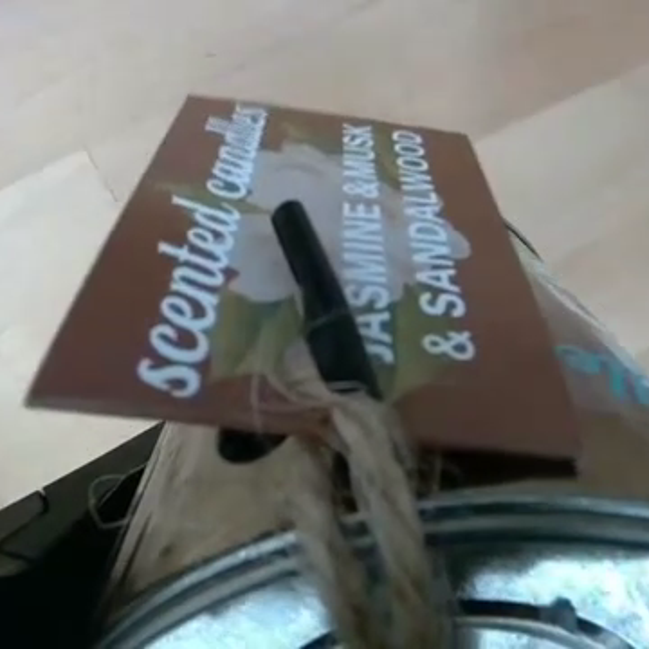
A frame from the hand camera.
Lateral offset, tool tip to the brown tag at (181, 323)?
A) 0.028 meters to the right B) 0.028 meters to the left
B
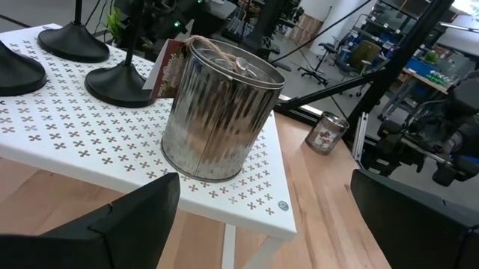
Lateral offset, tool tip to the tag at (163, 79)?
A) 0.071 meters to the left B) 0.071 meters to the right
A
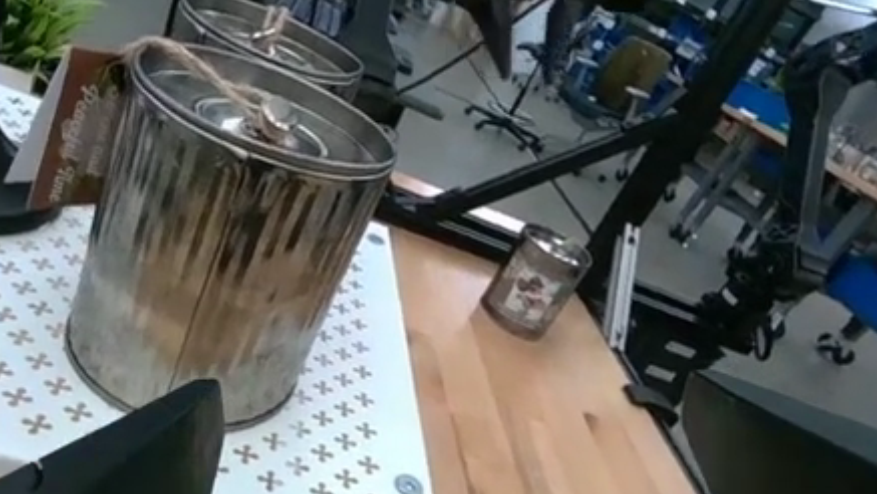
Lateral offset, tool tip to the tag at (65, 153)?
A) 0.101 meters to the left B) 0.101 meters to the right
A
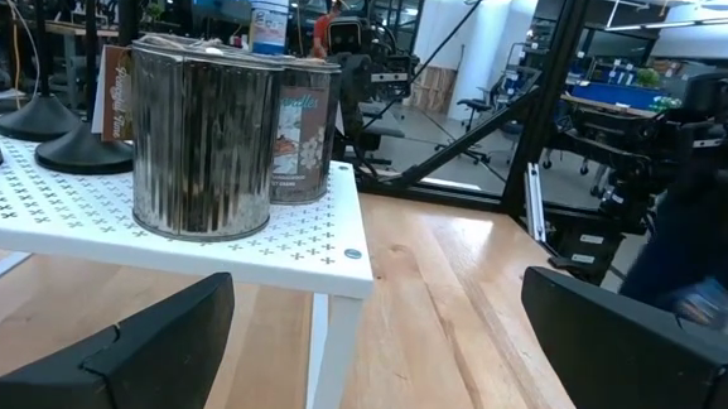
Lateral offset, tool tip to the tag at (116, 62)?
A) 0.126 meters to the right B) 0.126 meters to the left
B
